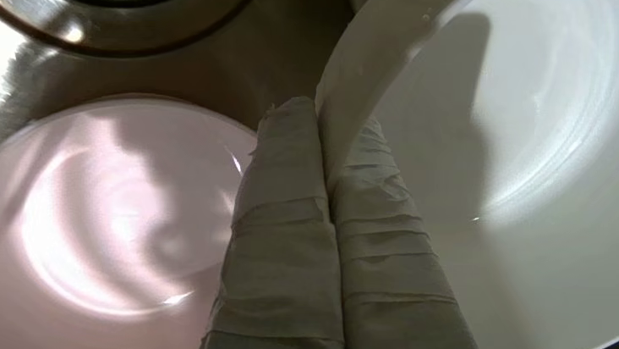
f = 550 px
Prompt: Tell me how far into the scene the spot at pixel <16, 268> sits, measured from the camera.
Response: 20.1 cm

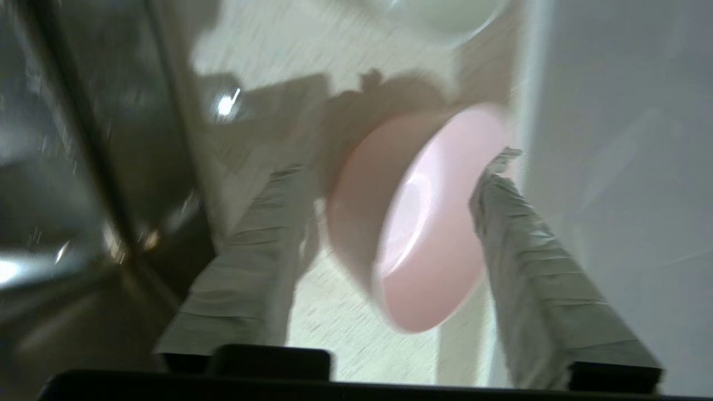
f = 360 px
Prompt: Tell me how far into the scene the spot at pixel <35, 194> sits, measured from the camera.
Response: 26.6 cm

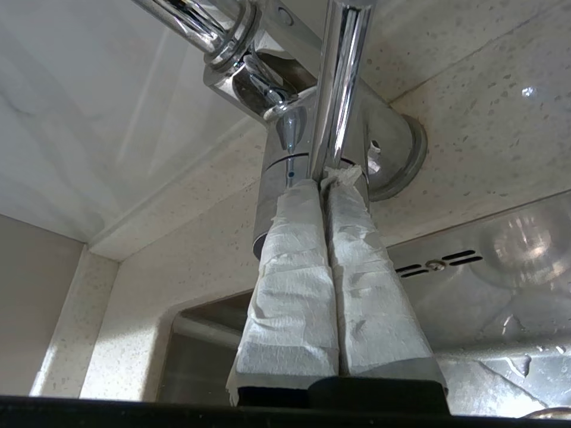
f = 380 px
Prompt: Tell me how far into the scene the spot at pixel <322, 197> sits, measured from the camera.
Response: 12.8 cm

